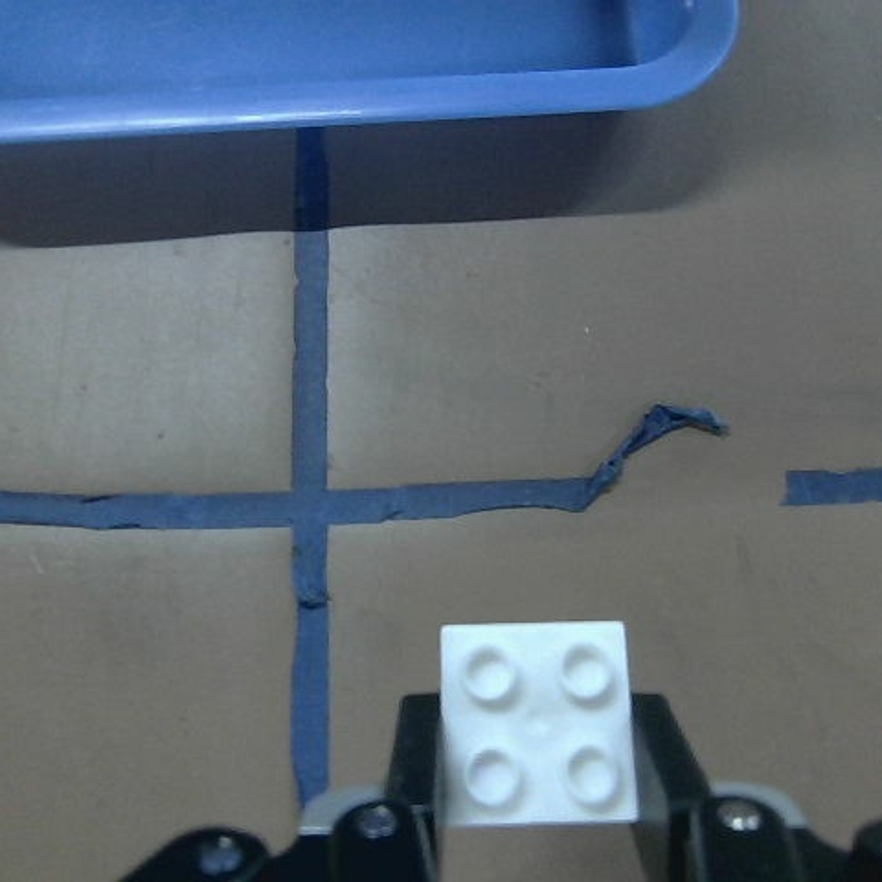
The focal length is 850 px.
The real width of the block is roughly 3.2 cm.
